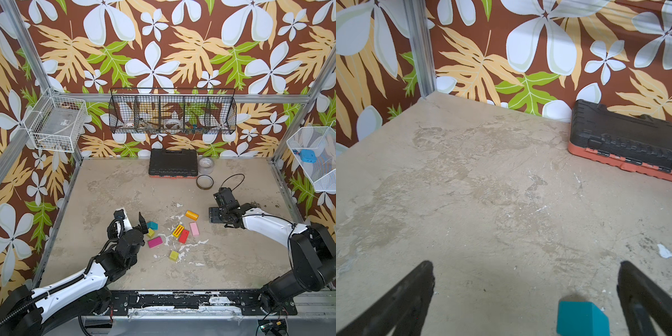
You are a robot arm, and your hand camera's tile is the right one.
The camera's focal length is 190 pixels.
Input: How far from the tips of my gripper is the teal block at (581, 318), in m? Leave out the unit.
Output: 0.15
